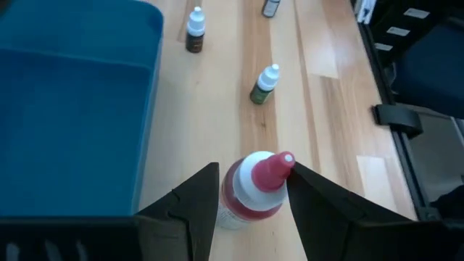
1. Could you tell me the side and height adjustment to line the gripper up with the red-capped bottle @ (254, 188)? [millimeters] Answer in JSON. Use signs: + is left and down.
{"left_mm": 1, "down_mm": 5}
